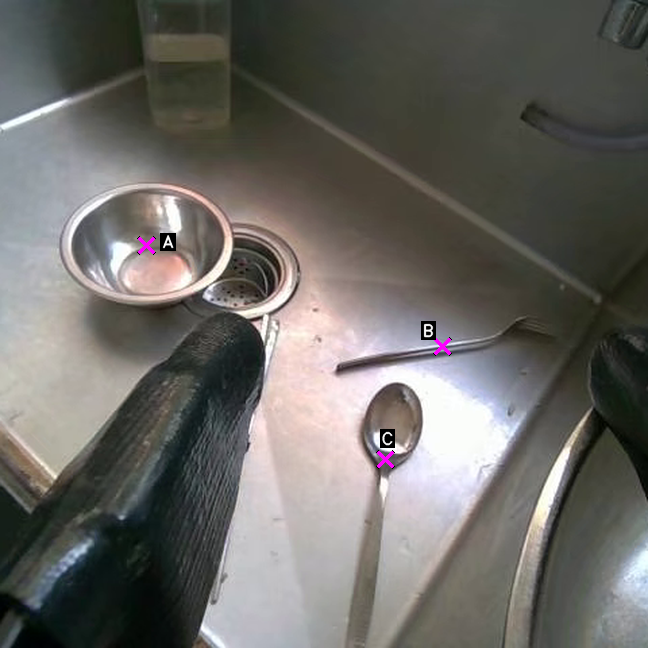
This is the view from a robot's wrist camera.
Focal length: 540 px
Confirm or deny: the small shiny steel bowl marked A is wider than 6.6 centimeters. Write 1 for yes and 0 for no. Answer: 1
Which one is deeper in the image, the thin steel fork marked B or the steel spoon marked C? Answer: The thin steel fork.
